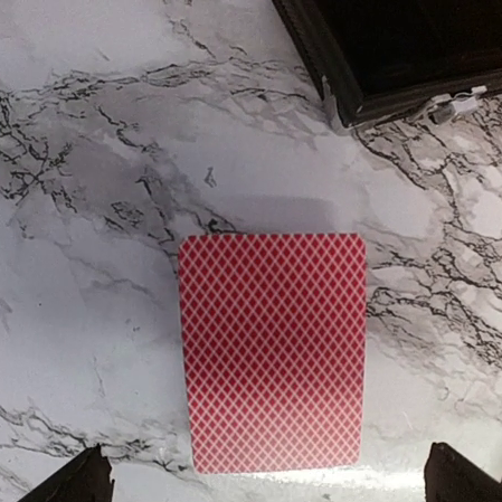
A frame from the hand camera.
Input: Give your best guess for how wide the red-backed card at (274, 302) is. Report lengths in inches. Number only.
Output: 2.5
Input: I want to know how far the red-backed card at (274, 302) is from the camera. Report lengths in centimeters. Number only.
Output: 12.7
